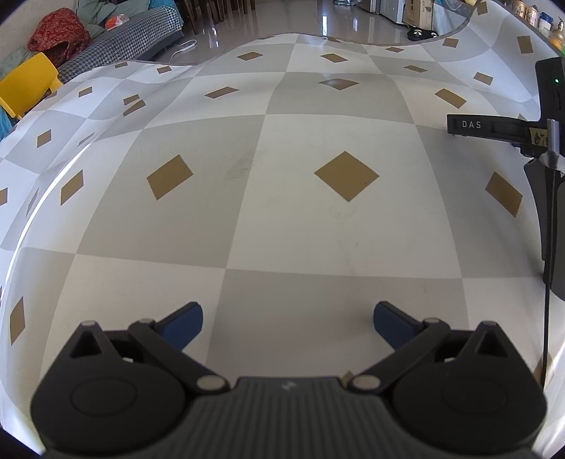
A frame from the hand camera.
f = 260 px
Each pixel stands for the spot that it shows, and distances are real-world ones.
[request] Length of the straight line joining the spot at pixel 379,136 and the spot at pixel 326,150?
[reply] 6.4 centimetres
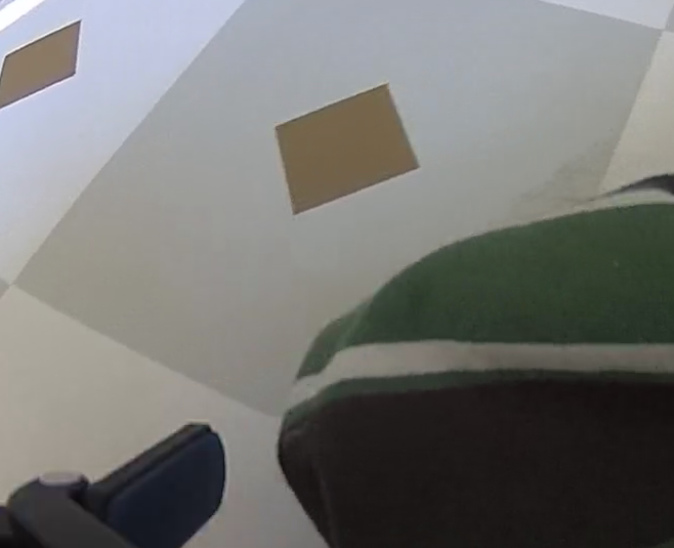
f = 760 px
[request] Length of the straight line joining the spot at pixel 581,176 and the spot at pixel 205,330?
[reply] 12.6 centimetres
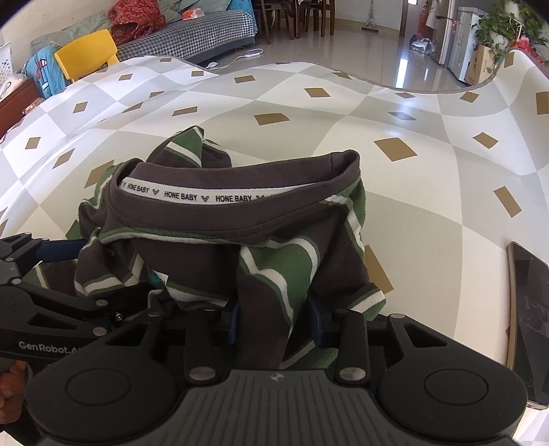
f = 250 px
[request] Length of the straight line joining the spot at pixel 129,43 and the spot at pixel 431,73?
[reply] 227.4 centimetres
